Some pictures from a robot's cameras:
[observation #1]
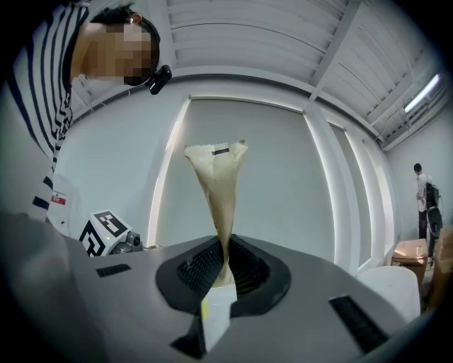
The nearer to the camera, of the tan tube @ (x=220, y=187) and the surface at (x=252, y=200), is the tan tube @ (x=220, y=187).
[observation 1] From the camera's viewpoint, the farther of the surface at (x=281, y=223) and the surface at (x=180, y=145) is the surface at (x=180, y=145).
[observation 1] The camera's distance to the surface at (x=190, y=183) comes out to 29.2 inches.
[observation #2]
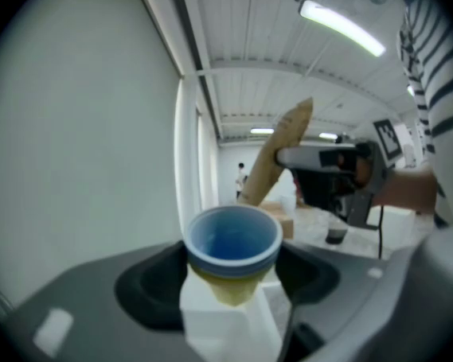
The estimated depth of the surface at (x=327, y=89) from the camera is 61.8 inches.
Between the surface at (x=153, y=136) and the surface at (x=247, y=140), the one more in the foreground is the surface at (x=153, y=136).
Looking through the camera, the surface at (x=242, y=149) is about 163.3 inches away.
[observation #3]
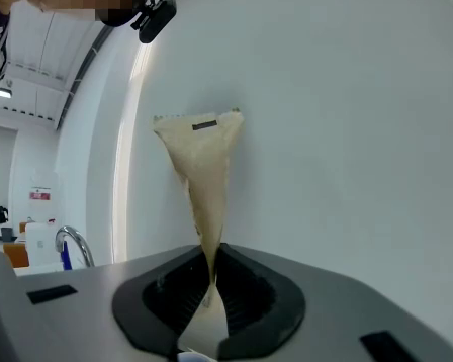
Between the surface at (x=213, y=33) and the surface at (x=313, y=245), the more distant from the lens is the surface at (x=213, y=33).
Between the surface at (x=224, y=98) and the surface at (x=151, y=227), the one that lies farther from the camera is the surface at (x=151, y=227).
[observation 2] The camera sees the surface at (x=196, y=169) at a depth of 51.6 inches.
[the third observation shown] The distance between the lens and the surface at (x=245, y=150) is 13.2 inches.
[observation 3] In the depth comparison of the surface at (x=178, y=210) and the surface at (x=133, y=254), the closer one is the surface at (x=178, y=210).
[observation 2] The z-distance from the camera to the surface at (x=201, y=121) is 84.3 inches.
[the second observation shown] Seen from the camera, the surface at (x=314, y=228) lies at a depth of 87.4 inches.
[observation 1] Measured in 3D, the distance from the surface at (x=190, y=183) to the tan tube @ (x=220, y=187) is 28.0 inches.
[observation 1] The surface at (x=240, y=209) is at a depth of 27.8 inches.
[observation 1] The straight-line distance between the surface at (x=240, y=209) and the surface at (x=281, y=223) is 12.7 inches.
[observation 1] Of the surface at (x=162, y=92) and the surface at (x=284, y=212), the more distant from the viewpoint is the surface at (x=162, y=92).
